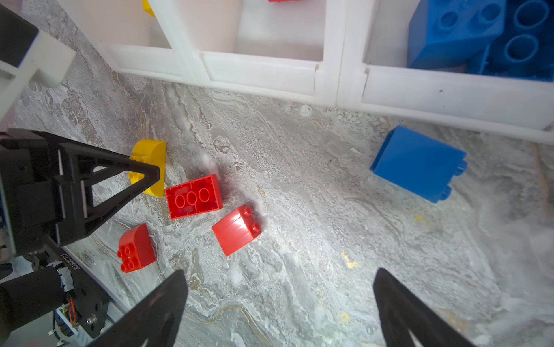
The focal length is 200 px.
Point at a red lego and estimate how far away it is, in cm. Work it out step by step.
Location: (237, 229)
Endpoints: (218, 241), (253, 218)
Size in pixels = √((253 - 218)² + (241 - 218)²) = 42 px
Actual size ≈ 4.2 cm
Distance = focal length · actual size / size in pixels = 200 · 4.2 / 42 = 20.0 cm
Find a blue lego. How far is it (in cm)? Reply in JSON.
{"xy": [416, 162], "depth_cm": 11.8}
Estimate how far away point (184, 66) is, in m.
0.163
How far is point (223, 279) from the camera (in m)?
0.214
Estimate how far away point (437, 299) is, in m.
0.144
